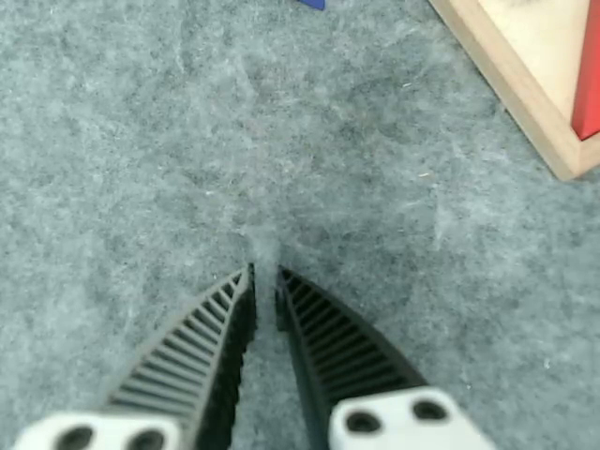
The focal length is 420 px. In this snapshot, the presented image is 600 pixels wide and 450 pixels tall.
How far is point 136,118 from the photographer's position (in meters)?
0.167

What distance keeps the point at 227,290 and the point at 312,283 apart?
0.083ft

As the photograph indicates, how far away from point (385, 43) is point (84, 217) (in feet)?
0.447

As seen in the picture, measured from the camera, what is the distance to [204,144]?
0.164 metres

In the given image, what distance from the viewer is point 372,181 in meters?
0.160

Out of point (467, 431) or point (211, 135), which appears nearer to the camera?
point (467, 431)

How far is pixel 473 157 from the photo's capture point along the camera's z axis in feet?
0.529

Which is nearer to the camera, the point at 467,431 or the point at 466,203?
the point at 467,431

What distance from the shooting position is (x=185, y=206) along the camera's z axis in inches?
6.28

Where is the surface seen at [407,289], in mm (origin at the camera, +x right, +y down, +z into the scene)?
(39, 23, 151)

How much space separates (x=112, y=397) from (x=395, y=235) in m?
0.106

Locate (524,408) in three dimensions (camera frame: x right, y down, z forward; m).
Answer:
(0.075, 0.061, 0.142)

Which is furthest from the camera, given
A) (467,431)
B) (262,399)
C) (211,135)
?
(211,135)

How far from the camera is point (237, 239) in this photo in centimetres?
15.6

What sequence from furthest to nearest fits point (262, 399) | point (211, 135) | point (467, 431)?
1. point (211, 135)
2. point (262, 399)
3. point (467, 431)

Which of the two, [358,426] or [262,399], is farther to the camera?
[262,399]

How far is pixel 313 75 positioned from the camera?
0.557ft

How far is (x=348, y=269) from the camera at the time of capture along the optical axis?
15.3 centimetres

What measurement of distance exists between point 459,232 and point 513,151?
1.51 inches

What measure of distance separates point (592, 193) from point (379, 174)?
7.9 cm

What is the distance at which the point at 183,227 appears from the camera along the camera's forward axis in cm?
15.8

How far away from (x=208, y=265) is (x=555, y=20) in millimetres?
167

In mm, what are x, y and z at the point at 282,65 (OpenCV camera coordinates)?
(-7, -65, 171)
